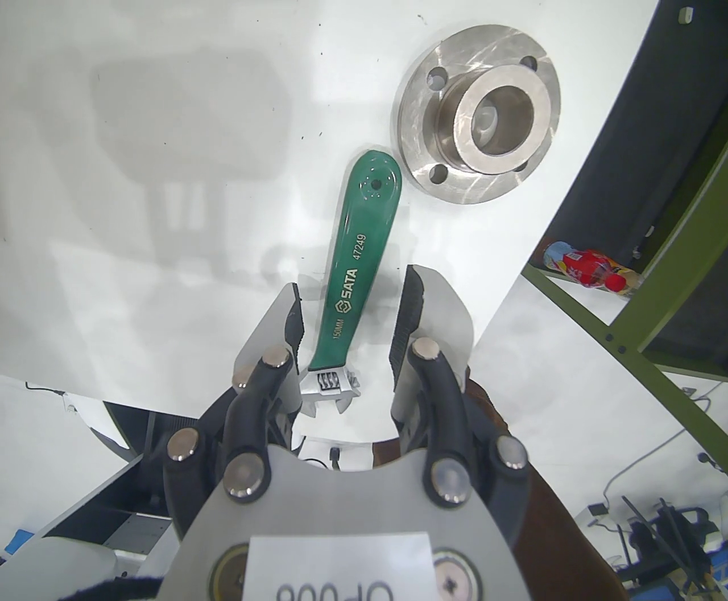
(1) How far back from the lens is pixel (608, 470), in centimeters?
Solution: 147.6 centimeters
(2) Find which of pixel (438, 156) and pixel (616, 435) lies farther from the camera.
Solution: Pixel (616, 435)
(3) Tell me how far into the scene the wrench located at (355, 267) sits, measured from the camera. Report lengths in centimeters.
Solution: 11.7 centimeters
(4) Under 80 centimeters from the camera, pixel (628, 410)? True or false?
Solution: False
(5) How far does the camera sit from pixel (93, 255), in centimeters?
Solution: 13.2 centimeters
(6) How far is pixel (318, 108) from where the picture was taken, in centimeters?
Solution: 9.6 centimeters
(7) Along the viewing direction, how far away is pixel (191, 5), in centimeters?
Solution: 8.1 centimeters
